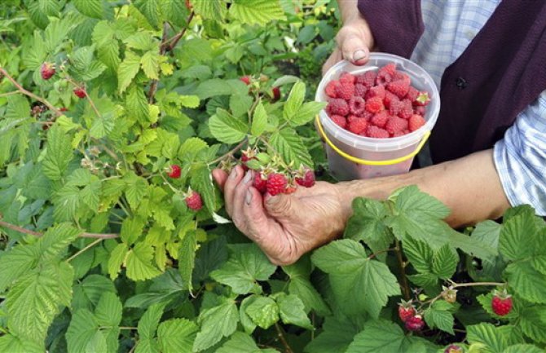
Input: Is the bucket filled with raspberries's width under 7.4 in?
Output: Yep.
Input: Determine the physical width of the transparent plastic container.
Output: Roughly 4.9 in.
